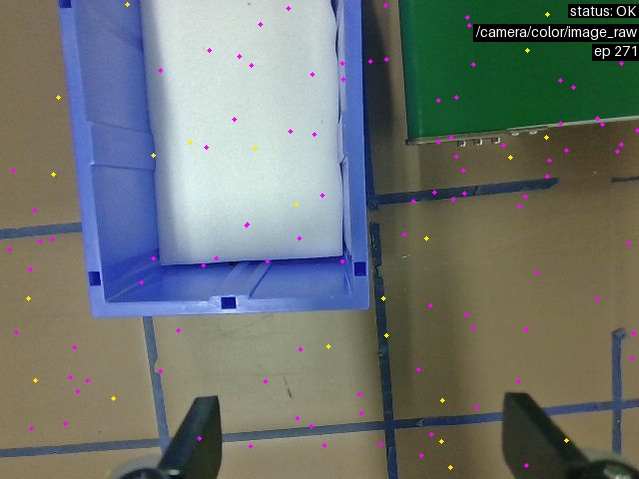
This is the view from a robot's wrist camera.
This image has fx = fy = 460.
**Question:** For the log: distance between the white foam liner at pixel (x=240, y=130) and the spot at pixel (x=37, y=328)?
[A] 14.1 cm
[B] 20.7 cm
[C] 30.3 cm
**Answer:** C

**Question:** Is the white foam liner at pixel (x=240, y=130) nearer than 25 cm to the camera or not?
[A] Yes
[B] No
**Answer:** B

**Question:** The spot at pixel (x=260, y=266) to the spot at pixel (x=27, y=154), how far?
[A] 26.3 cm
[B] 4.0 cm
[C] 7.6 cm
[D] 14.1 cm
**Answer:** A

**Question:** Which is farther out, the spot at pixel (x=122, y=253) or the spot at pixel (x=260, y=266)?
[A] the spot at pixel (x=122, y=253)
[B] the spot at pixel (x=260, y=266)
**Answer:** B

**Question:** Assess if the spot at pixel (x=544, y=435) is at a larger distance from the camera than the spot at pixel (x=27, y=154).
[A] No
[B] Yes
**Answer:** A

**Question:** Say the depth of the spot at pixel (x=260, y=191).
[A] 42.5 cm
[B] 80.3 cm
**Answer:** A

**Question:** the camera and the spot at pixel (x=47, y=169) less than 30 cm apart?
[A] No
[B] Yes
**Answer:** A

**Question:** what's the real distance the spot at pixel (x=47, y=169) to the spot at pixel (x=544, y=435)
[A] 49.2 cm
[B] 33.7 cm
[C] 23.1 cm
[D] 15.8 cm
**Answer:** A

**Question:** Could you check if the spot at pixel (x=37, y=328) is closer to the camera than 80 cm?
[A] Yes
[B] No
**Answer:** A

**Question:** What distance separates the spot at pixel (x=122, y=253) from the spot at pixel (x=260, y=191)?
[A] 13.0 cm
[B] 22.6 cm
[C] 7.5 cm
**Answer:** A

